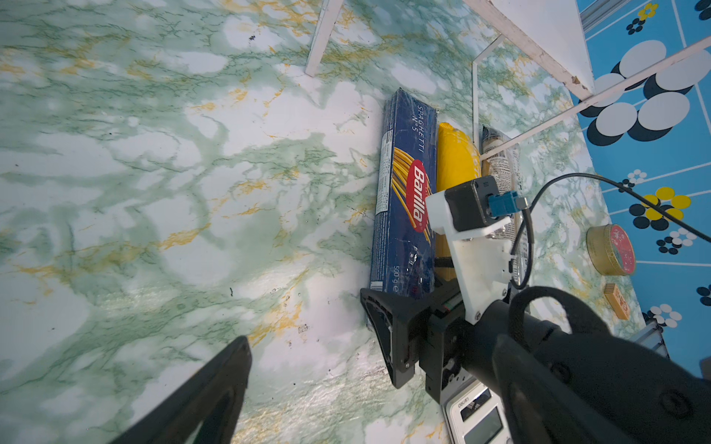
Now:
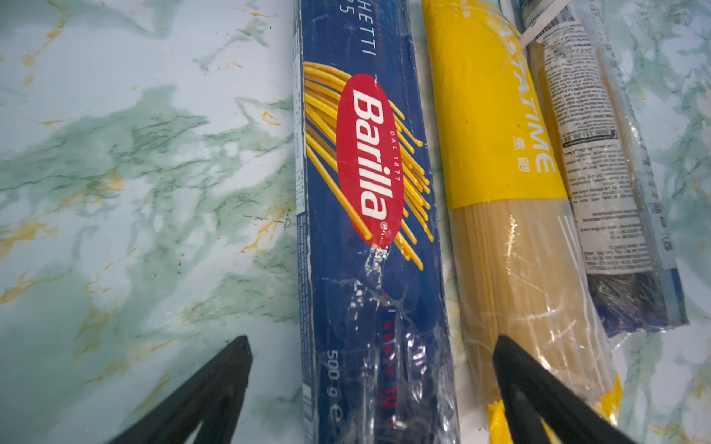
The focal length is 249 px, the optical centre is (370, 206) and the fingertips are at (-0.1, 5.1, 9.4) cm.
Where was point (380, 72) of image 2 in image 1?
[424, 160]
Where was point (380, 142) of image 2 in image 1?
[422, 190]
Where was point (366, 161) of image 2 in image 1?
[416, 197]
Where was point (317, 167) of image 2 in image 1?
[396, 194]
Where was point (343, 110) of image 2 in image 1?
[410, 173]
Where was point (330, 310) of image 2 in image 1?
[397, 251]
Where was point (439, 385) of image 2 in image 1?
[432, 290]
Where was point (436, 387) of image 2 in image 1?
[430, 290]
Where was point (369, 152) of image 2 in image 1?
[418, 193]
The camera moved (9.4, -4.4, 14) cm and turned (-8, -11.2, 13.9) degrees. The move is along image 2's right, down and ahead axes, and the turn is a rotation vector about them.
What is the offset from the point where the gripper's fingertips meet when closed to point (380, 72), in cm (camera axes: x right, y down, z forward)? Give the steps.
Match in image 1: (424, 160)
Lens distortion: small
Corrected for the turn = (424, 160) rotated by (8, 11.2, -13.9) degrees = (462, 100)
Shift in x = 462 - 380 = 82 px
Pixels from centre = 462 - 370 = 92 px
Depth = (focal length · move right - pixels from centre · move ahead) / shift = (249 · 9.4 - 92 · 14) / 82 = (2340.6 - 1288) / 82 = 1052.6 / 82 = 12.8 cm
Right of the camera ≈ 0.5 cm
Down from the camera ≈ -6.4 cm
From the fingertips = (right, down, depth) - fingertips = (0.5, -6.4, 12.8) - (-0.1, 5.1, 9.4) = (0.6, -11.5, 3.4) cm
Between the fingers? no
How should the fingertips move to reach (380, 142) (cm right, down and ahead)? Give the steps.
Match in image 1: (422, 190)
Lens distortion: small
Corrected for the turn = (422, 190) rotated by (8, 11.2, -13.9) degrees = (467, 133)
Shift in x = 467 - 380 = 87 px
Pixels from centre = 467 - 370 = 97 px
Depth = (focal length · move right - pixels from centre · move ahead) / shift = (249 · 9.4 - 97 · 14) / 87 = (2340.6 - 1358) / 87 = 982.6 / 87 = 11.3 cm
Right of the camera ≈ 0.4 cm
Down from the camera ≈ -2.7 cm
From the fingertips = (right, down, depth) - fingertips = (0.4, -2.7, 11.3) - (-0.1, 5.1, 9.4) = (0.5, -7.8, 1.9) cm
Between the fingers? no
